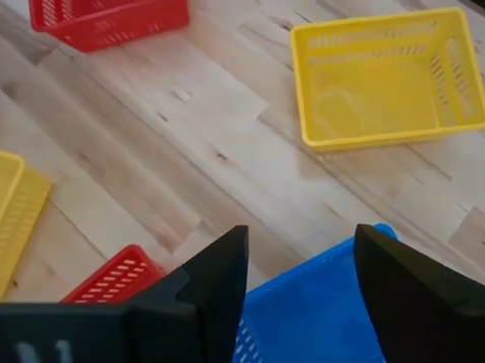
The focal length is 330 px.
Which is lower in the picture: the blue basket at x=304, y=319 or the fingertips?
In the picture, the blue basket at x=304, y=319 appears lower than the fingertips.

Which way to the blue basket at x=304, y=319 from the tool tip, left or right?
Hmm, right.

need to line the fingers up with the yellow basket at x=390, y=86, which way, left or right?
Right, I think.

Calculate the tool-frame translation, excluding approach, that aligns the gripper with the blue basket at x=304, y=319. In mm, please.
The alignment correction needed for the blue basket at x=304, y=319 in the gripper's own frame is 22 mm right and 156 mm down.

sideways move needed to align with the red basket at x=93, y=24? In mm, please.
Estimate: 182 mm left.

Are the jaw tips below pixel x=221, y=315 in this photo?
No.

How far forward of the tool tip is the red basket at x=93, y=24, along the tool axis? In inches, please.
I'd say 10.1 in.

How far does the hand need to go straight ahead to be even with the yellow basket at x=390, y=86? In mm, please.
That'd be 249 mm.

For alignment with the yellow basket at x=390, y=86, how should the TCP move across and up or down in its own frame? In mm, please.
Move the gripper 114 mm right and 32 mm up.

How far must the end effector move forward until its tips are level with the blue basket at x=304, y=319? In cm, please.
13.0 cm in the pointing direction.

